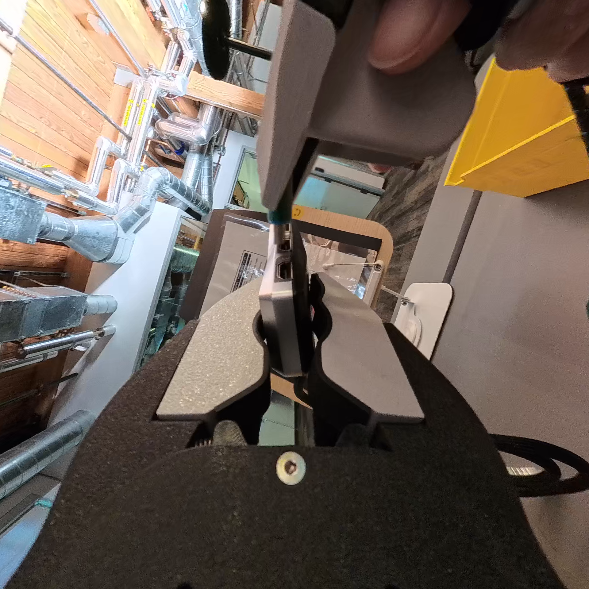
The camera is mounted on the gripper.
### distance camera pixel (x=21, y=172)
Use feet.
Around 5.1 feet.

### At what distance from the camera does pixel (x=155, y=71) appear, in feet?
I'd estimate 8.0 feet.

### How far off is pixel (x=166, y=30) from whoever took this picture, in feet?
About 7.7 feet.

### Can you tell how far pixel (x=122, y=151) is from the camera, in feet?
It's roughly 8.2 feet from the lens.

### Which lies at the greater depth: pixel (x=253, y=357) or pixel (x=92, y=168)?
Pixel (x=92, y=168) is deeper.

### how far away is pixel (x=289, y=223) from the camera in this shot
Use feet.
0.4 feet or so.

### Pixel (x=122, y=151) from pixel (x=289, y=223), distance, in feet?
roughly 10.8 feet

